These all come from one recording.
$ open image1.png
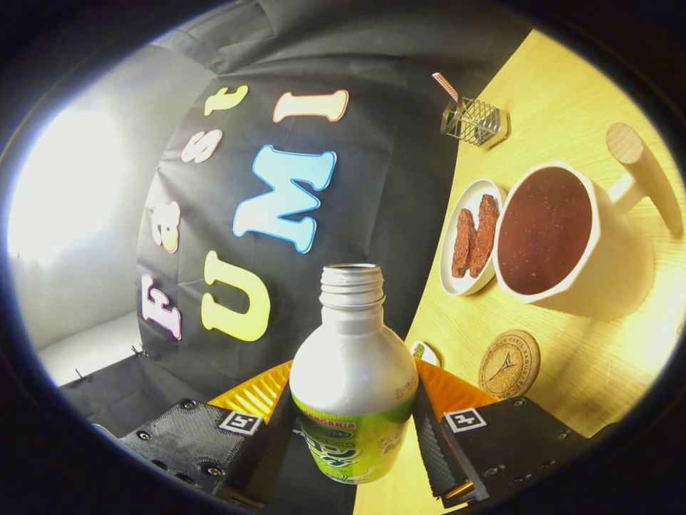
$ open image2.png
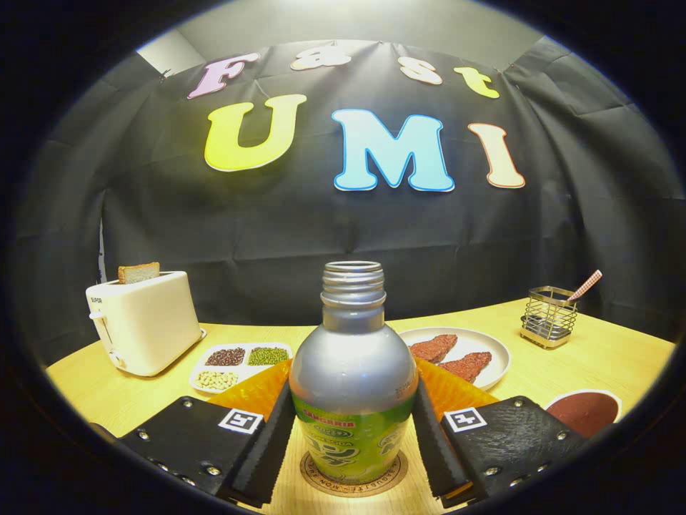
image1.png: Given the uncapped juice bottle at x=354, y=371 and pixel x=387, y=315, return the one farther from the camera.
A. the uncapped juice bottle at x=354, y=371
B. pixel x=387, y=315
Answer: B
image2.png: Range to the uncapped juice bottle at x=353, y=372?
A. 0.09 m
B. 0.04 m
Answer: A
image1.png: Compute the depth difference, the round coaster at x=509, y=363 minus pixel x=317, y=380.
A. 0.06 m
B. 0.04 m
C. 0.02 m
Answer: A
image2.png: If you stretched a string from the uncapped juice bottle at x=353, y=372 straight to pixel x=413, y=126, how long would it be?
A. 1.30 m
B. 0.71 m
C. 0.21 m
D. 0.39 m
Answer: B
